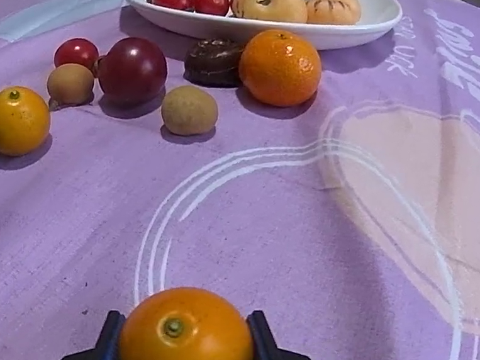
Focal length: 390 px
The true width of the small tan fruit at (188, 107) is 2.9 centimeters.
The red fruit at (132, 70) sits 19.7 centimeters from the camera.
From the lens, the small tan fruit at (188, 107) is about 18.5 centimeters away.
